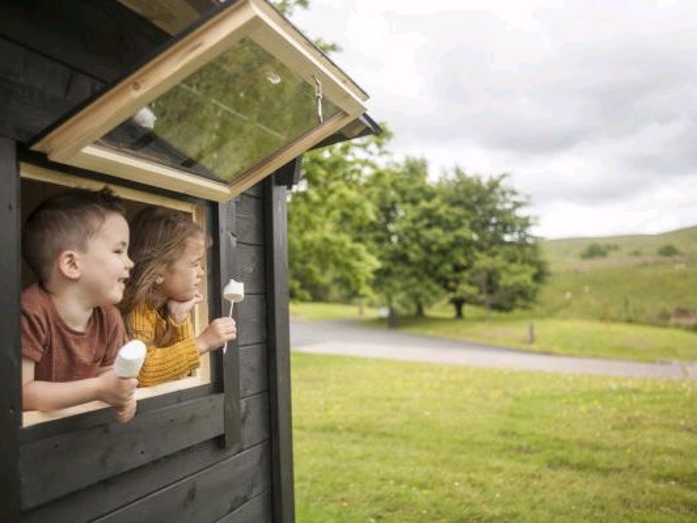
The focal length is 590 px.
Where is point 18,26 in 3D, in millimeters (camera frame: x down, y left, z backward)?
(-752, 1056, -1924)

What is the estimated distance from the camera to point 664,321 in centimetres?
2466

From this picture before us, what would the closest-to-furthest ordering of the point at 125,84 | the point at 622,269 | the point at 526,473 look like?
1. the point at 125,84
2. the point at 526,473
3. the point at 622,269

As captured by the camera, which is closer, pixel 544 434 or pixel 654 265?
pixel 544 434

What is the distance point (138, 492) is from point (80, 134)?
4.76 feet

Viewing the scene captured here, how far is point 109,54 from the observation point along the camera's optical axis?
230 centimetres

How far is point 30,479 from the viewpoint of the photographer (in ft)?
6.17

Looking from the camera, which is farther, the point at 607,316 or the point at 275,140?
the point at 607,316

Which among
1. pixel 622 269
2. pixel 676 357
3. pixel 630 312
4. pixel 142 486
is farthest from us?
pixel 622 269

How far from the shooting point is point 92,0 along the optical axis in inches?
85.4

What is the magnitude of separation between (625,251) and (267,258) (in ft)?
216

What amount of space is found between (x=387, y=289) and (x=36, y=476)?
26976 mm

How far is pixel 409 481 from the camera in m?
6.18

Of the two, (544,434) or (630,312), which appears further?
(630,312)

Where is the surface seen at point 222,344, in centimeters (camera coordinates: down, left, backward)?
(36, 55, -259)

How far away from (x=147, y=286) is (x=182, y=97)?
2.87 feet

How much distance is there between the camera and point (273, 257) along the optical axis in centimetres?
349

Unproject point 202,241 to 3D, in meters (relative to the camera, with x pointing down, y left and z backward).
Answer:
(-0.08, 0.63, -2.57)

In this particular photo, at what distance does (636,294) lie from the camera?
31411 mm

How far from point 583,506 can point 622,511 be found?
1.08 feet

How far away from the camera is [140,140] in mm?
2075

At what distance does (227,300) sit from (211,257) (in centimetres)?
23

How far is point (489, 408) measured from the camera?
31.2 feet
